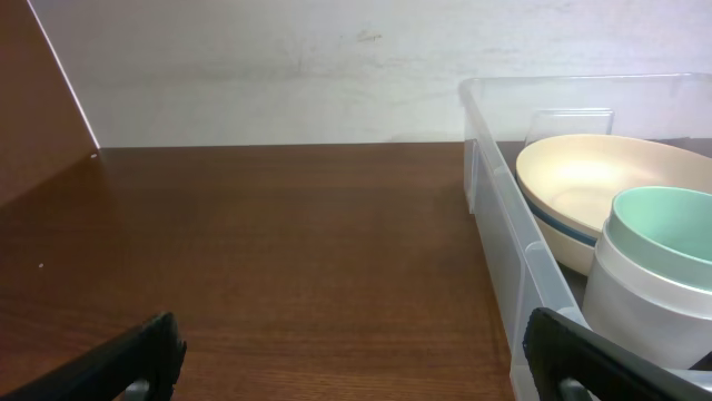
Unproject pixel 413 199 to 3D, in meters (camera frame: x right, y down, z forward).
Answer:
(0.072, -0.002, 0.468)

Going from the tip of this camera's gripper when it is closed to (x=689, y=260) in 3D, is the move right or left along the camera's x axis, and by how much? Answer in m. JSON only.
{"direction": "right", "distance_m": 0.165}

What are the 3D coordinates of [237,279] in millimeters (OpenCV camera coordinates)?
(-120, 78, 360)

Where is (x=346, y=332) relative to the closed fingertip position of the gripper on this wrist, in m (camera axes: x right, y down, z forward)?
(-0.008, 0.075, 0.205)

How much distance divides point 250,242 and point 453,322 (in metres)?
0.23

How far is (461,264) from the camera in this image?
361 millimetres

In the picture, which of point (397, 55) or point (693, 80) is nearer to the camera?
point (693, 80)

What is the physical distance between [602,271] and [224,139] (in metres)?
0.60

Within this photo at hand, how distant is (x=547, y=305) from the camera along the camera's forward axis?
0.15 metres

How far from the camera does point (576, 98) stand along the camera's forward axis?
1.403ft

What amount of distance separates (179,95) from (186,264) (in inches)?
14.34

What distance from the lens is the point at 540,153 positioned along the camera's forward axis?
0.40 m

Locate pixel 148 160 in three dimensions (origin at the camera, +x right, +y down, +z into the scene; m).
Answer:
(-0.359, -0.069, 0.617)

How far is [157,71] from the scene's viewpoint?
0.60m

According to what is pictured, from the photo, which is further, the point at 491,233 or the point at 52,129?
the point at 52,129

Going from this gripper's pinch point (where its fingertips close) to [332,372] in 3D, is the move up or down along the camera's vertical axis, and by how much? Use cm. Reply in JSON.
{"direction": "down", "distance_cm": 9.5}

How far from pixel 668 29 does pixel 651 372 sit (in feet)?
2.09

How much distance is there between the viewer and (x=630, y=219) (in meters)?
0.23

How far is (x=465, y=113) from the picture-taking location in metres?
0.39

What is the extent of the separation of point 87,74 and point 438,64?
592mm

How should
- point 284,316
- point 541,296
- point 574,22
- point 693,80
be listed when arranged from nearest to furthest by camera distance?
point 541,296, point 284,316, point 693,80, point 574,22

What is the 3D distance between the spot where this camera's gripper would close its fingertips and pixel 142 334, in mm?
49

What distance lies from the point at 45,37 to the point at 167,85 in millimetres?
199

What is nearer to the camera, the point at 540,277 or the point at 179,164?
the point at 540,277

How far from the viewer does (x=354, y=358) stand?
28.0cm

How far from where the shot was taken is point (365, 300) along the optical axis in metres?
0.33

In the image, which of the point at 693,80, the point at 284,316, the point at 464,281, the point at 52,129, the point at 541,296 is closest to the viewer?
the point at 541,296
